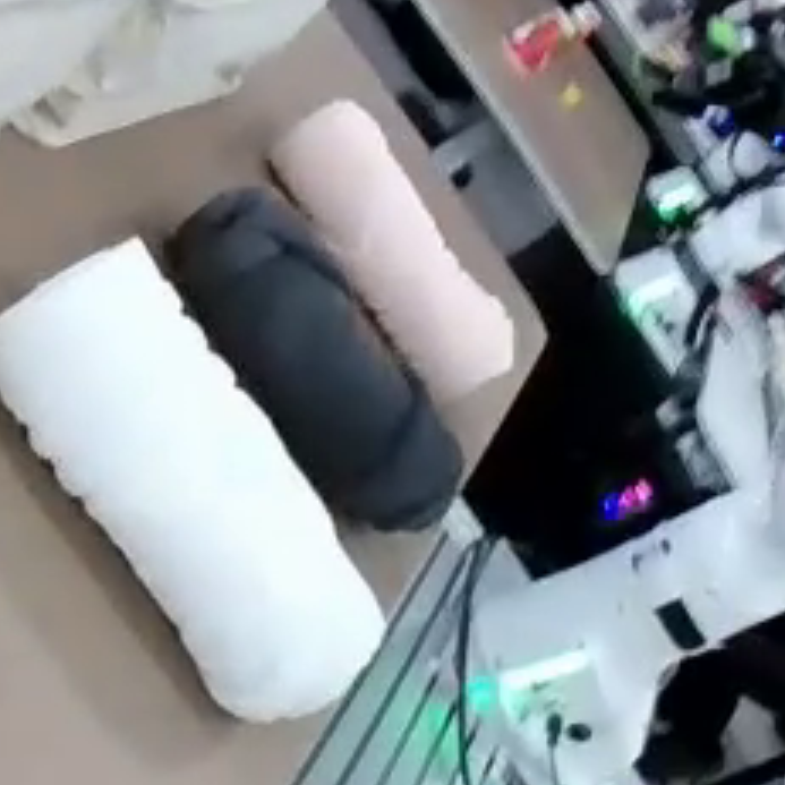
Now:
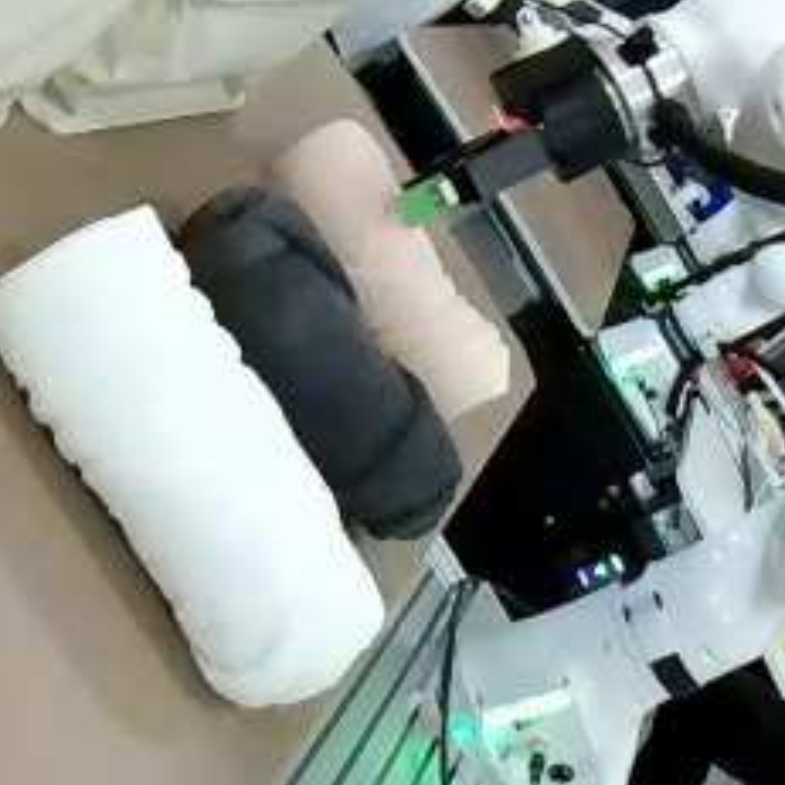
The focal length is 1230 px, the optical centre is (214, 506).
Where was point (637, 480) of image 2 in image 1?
[659, 410]
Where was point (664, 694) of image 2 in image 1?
[680, 652]
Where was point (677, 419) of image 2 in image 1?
[696, 351]
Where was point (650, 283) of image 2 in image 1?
[667, 212]
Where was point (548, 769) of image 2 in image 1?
[566, 729]
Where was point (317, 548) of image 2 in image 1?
[317, 568]
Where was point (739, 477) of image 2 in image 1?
[760, 403]
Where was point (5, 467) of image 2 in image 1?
[6, 499]
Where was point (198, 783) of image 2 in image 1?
out of view
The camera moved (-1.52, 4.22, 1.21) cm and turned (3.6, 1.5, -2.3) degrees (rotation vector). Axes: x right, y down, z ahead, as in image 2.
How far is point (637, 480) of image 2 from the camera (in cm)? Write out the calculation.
In image 1: (659, 410)
Lens distortion: too large to triangulate
Depth by eye ≈ 215.8 cm
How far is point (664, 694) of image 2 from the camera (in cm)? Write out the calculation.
In image 1: (680, 652)
Lens distortion: too large to triangulate
Depth by eye ≈ 98.3 cm
